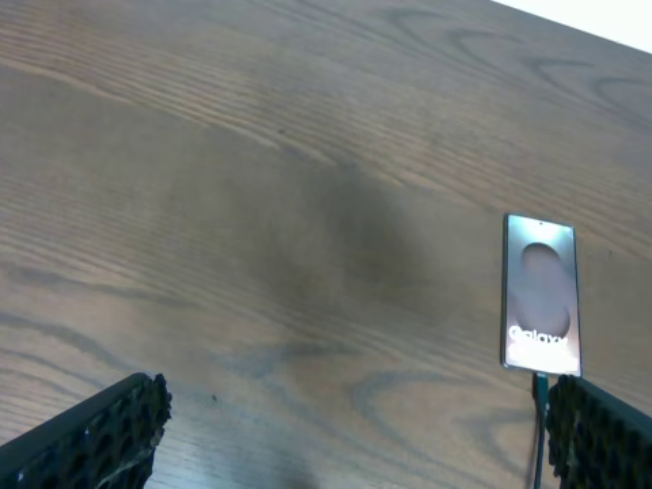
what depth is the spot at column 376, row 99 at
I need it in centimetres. 50.7 centimeters.
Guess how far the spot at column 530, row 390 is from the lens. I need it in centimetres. Looks like 38.8 centimeters.
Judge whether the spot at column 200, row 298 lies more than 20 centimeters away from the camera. yes
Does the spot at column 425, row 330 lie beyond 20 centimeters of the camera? yes
